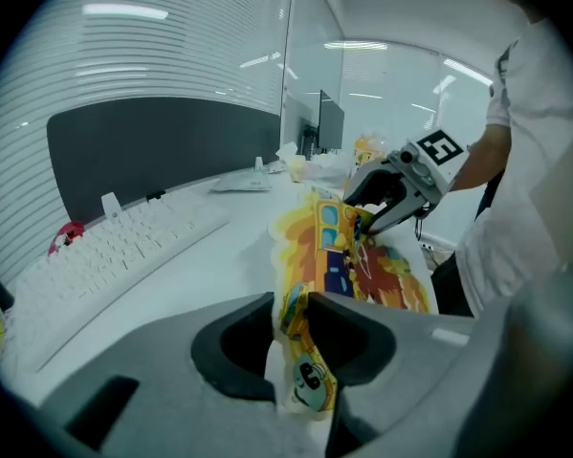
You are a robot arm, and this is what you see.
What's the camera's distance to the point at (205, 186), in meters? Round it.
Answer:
The depth is 0.39 meters.
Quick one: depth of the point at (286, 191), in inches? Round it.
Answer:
Approximately 15 inches.
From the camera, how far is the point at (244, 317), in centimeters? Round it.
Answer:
I'd estimate 7 centimeters.
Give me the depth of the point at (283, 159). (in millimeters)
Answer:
Somewhere near 592 millimeters.
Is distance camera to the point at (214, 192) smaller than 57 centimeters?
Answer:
Yes
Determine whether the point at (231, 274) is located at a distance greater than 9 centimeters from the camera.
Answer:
Yes
